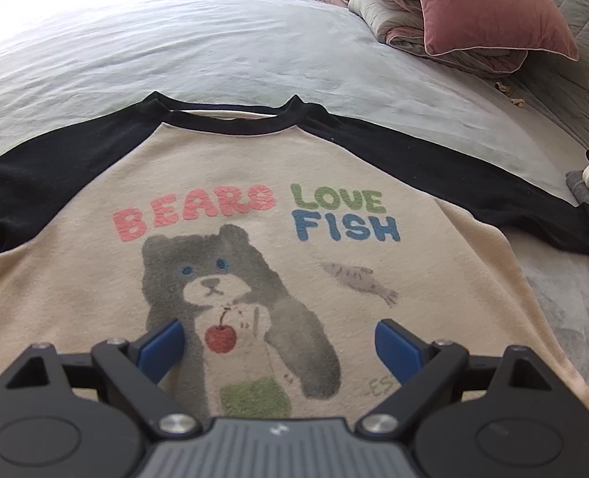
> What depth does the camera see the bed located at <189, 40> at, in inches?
19.3 inches
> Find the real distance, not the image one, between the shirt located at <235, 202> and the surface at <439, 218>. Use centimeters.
16.3 centimeters
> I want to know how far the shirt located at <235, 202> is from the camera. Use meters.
0.236 meters
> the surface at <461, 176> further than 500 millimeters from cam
no
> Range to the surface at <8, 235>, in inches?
6.0 inches
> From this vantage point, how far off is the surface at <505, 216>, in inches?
11.3 inches
